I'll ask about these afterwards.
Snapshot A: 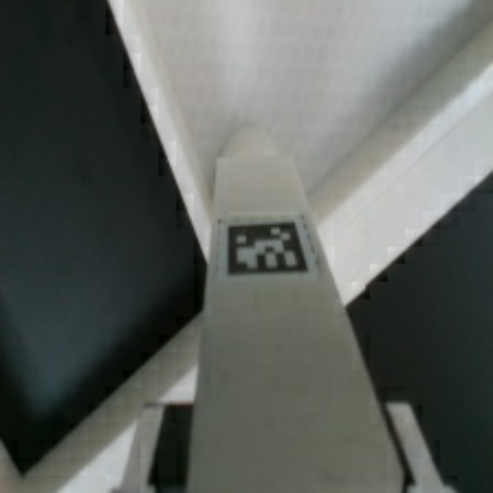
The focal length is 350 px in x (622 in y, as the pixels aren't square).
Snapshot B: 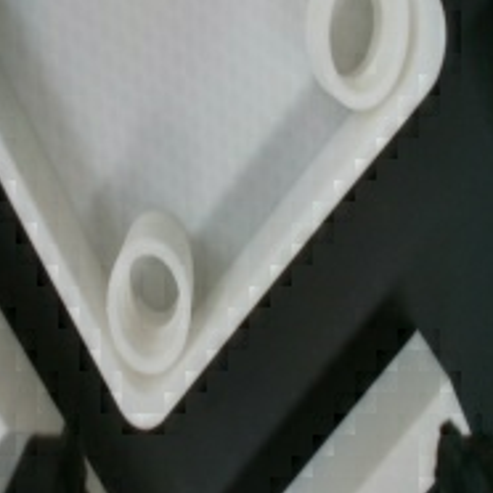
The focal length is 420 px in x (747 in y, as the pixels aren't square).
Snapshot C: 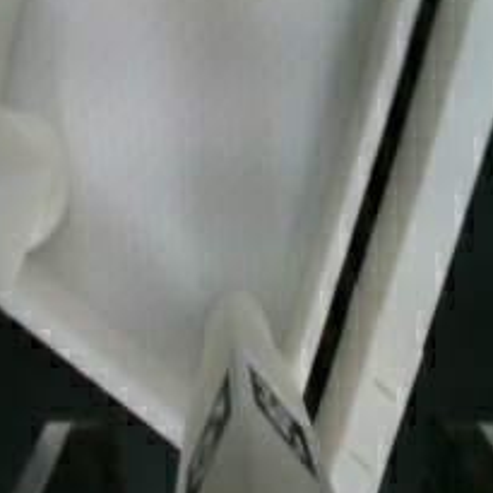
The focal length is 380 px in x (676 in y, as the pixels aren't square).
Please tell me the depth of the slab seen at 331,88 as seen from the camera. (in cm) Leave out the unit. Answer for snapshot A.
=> 17.2
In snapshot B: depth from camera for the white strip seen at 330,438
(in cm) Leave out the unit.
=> 20.6
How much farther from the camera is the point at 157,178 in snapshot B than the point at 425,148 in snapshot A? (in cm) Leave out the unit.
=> 2.9
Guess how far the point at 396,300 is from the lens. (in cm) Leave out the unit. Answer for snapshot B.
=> 20.4
